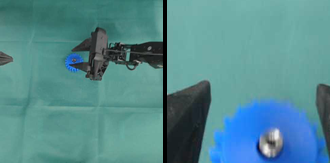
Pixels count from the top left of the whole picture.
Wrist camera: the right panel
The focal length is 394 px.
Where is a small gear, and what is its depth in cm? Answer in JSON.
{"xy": [268, 159], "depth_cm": 19.5}
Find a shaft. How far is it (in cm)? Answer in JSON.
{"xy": [271, 142], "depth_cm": 19.6}
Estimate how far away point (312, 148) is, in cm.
19.8
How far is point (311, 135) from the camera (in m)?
0.201
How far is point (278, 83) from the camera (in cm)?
26.3
